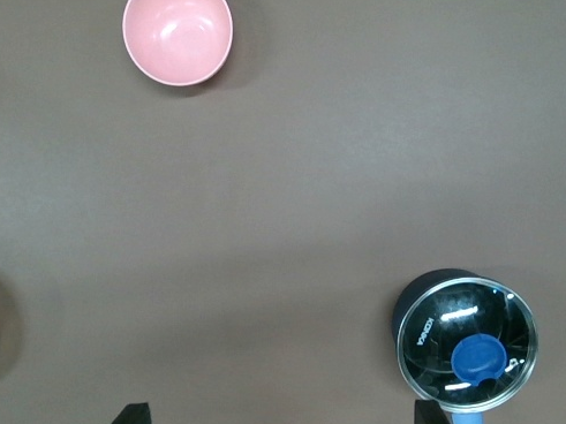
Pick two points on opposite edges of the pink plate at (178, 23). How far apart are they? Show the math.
Physical span ≈ 13.4 cm
Edges: (122, 28), (232, 28)
Span in pixels = 232 - 122 = 110 px
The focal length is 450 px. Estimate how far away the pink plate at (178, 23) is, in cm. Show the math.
Depth = focal length * physical span / span in pixels = 450 * 13.4 / 110 = 54.8 cm
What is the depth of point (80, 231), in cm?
63.0
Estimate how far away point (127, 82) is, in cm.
60.2
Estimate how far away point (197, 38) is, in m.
0.581
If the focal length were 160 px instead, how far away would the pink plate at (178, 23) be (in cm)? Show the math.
Depth = focal length * physical span / span in pixels = 160 * 13.4 / 110 = 19.5 cm
